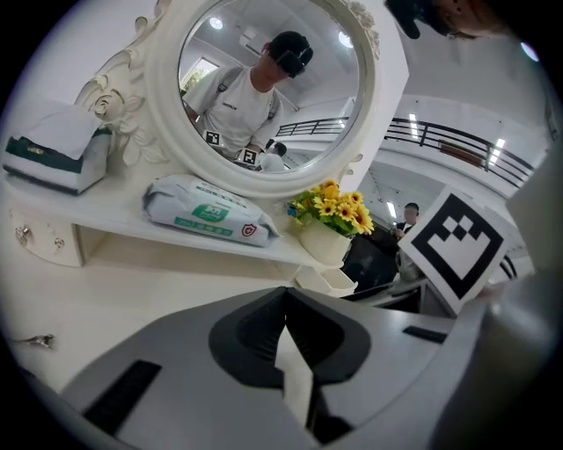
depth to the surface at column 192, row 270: 19.5 cm.
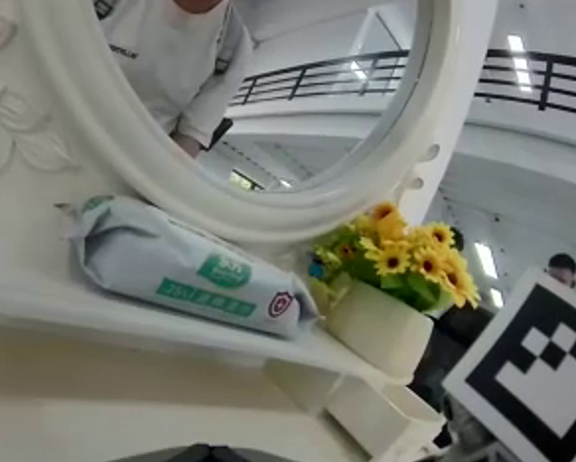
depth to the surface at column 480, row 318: 126.6 cm.
